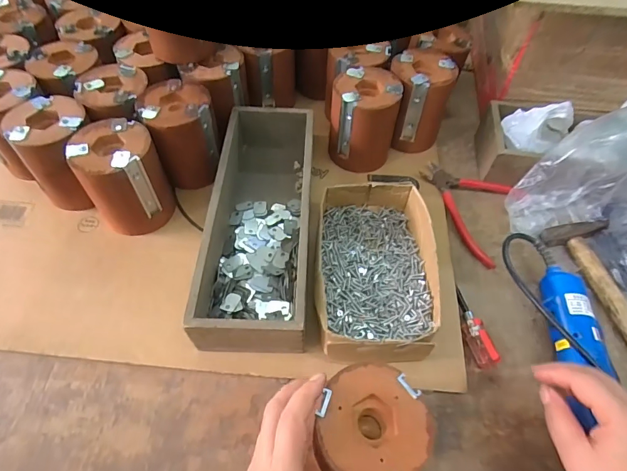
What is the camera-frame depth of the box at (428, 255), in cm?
40.4
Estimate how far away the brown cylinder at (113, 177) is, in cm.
42.8
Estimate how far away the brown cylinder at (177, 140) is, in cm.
46.5
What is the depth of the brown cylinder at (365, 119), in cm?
48.8
